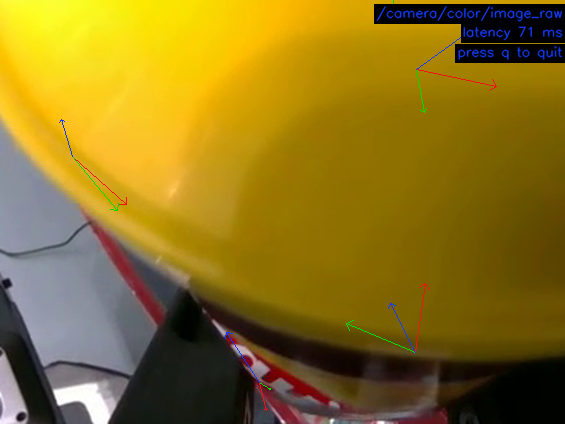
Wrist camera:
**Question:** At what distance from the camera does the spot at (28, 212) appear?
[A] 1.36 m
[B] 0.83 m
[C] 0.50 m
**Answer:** A

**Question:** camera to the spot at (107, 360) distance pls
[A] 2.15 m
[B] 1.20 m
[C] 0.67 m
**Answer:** B

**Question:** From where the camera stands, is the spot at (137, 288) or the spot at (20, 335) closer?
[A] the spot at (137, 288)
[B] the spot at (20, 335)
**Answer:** B

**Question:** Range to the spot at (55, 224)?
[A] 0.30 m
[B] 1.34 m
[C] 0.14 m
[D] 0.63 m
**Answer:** B

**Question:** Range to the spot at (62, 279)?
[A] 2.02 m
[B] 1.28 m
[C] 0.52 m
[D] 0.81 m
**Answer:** B

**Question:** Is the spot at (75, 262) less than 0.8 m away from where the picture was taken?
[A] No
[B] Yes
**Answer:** A

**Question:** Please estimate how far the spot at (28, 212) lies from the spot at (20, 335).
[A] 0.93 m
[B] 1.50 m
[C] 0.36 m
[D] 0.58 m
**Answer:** A

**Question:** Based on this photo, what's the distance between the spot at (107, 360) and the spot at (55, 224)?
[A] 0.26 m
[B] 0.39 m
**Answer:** B

